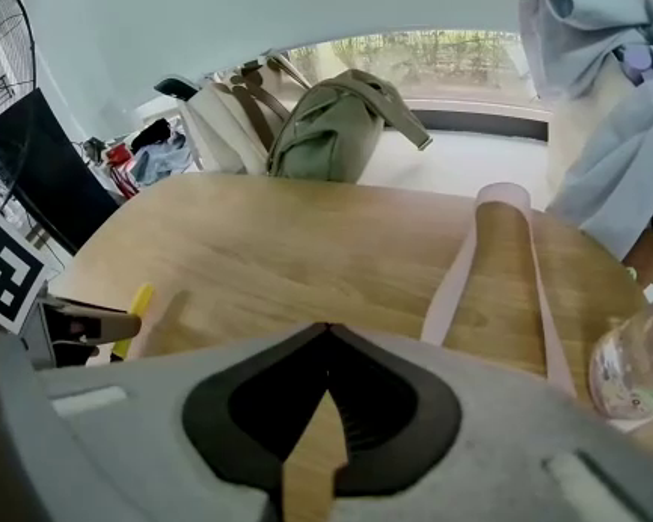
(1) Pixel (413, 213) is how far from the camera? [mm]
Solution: ~259 millimeters
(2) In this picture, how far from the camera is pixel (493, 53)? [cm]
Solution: ~36.5 centimeters
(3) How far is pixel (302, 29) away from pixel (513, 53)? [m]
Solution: ~0.572 meters
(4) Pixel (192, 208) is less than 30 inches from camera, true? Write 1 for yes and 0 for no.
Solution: 1
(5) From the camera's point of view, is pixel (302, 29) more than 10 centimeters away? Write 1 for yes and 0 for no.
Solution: 1
